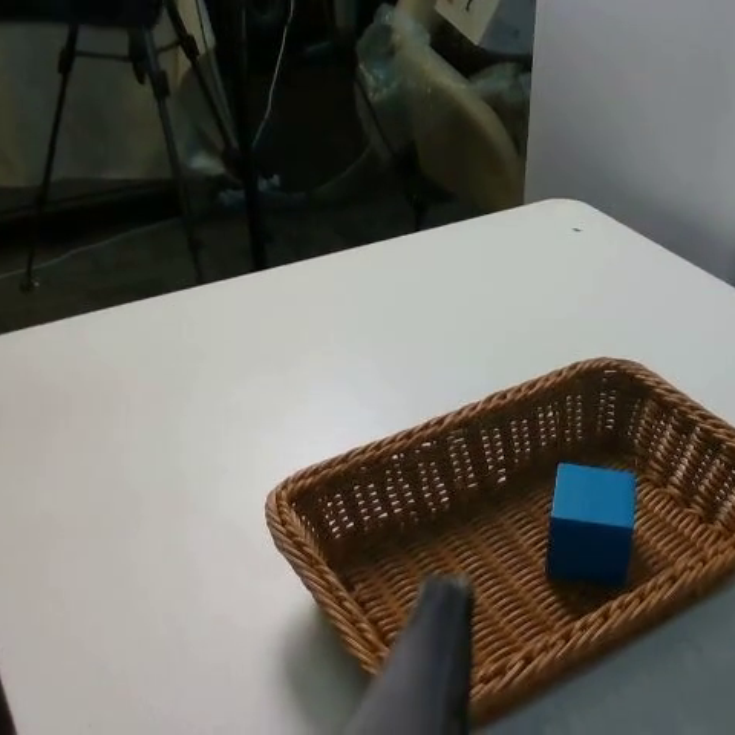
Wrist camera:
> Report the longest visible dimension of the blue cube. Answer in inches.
The estimate for the length of the blue cube is 2.8 inches.
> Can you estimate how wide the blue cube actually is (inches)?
The real-world width of the blue cube is close to 1.9 inches.
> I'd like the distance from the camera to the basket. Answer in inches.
The camera's distance to the basket comes out to 25.1 inches.
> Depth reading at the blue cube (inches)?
From the viewpoint of this photo, the blue cube is 22.2 inches away.
